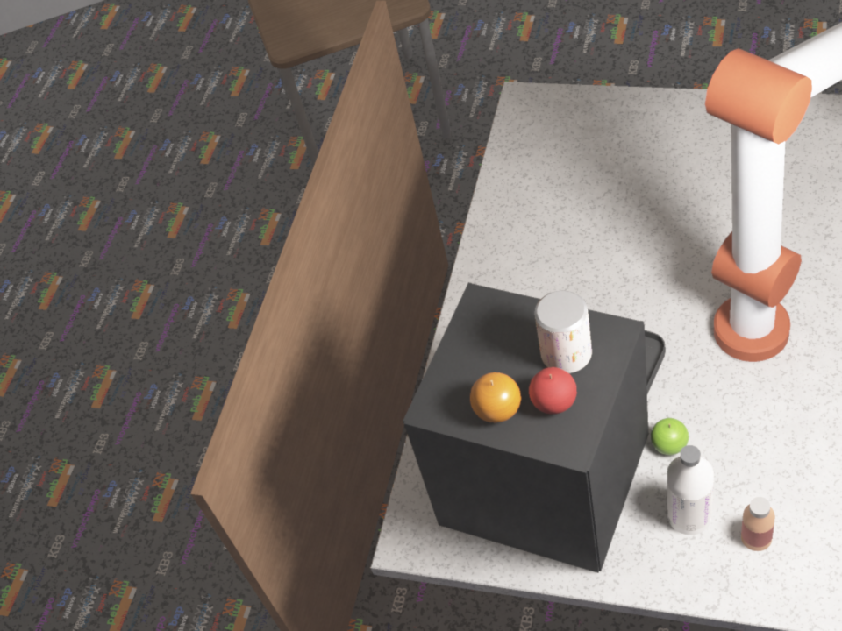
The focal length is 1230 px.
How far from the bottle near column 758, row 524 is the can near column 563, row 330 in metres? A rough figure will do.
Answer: 0.5 m
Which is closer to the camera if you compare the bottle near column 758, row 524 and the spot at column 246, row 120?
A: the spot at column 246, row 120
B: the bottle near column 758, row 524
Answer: B
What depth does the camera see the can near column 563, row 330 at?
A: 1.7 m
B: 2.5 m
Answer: A
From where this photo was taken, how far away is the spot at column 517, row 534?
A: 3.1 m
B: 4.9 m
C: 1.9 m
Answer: C
